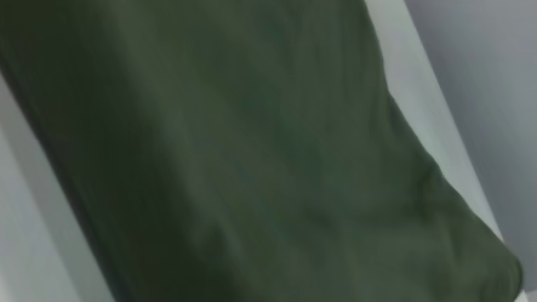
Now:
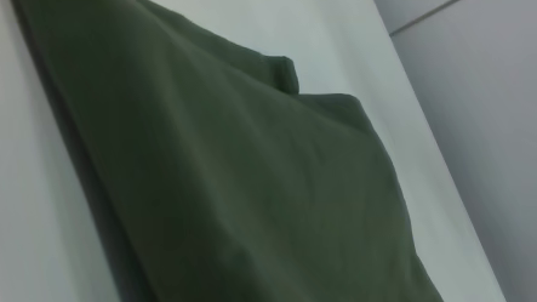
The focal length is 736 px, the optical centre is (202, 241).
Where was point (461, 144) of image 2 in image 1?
[447, 41]
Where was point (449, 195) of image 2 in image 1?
[432, 101]
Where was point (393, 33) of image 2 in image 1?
out of view
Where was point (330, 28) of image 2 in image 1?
out of view
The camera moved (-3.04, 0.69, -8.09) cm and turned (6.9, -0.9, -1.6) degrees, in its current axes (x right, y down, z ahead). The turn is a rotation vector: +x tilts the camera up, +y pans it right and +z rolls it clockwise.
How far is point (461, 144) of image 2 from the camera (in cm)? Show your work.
Same point in image 1: (447, 41)
Lens distortion: small
Corrected for the turn = (447, 41) rotated by (-6.9, 0.9, 1.6) degrees = (458, 140)
Shift in y = 140 - 144 = -4 px, too small to triangulate
Depth: about 79.4 cm
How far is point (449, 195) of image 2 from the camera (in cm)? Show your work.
Same point in image 1: (432, 101)
Lens distortion: small
Corrected for the turn = (432, 101) rotated by (-6.9, 0.9, 1.6) degrees = (444, 197)
Shift in x = 444 - 449 = -5 px, too small to triangulate
Depth: about 70.0 cm
